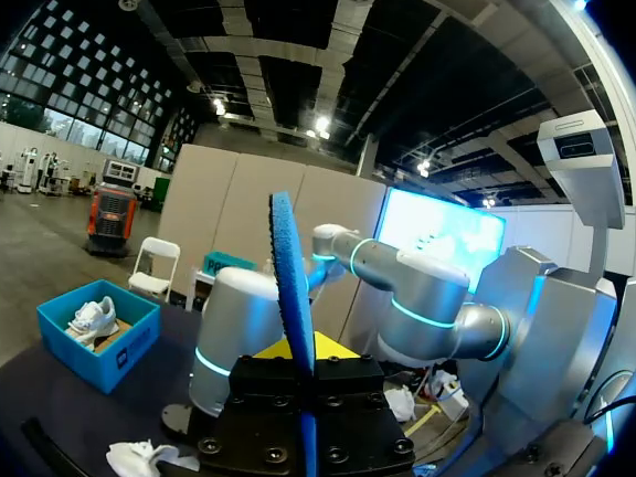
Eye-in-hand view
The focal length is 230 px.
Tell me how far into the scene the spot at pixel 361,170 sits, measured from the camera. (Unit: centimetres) It's about 645.6 cm away.
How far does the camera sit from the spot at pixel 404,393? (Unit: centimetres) 154.9 cm or so.
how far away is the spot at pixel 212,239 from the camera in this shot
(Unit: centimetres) 230.6 cm from the camera.
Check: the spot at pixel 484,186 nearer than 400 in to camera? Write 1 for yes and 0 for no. 1
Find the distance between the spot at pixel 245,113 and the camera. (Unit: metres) I'd estimate 6.919 m.
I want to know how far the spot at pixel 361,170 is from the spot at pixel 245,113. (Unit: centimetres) approx 441.6 cm
